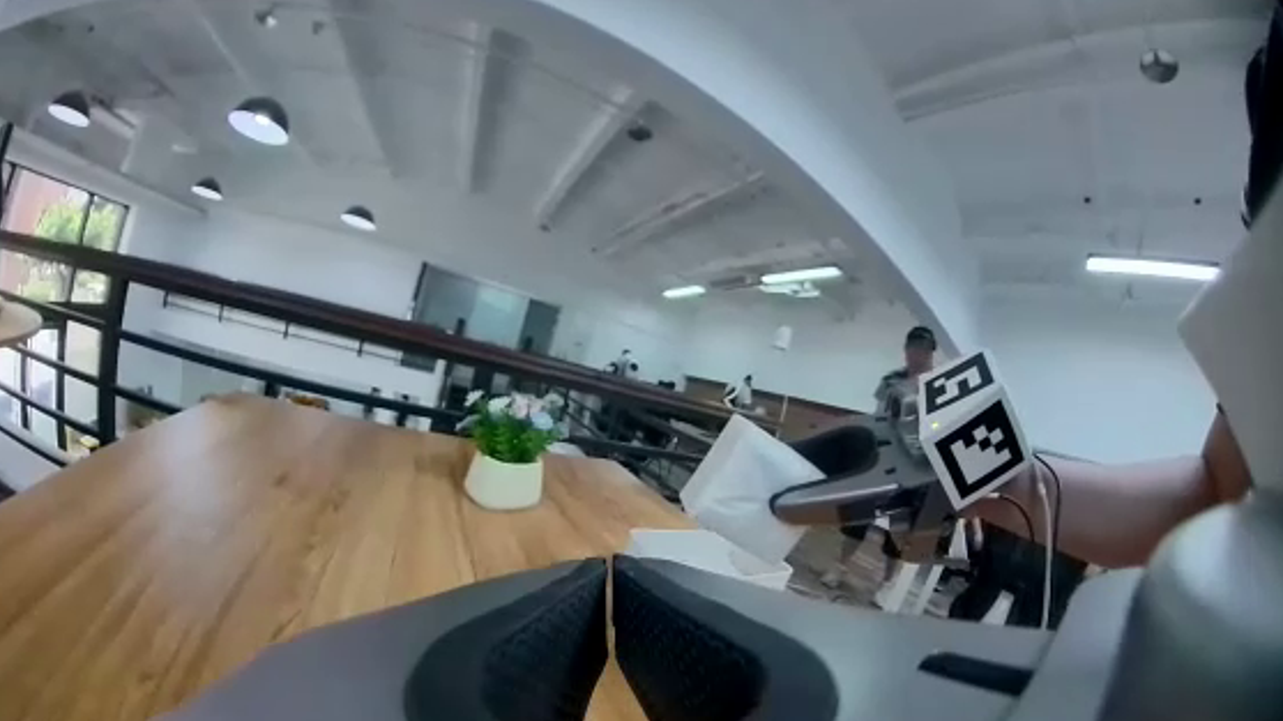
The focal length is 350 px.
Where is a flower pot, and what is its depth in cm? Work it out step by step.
Position in the image: (498, 484)
Endpoints: (466, 478), (541, 489)
Apparent span = sqrt((541 - 466)^2 + (489 - 478)^2) = 76 px
Physical span ≈ 12.6 cm
Depth = focal length * physical span / apparent span = 350 * 12.6 / 76 = 58.0 cm
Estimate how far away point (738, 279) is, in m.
5.317
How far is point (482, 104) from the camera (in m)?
3.481
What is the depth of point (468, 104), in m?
3.331
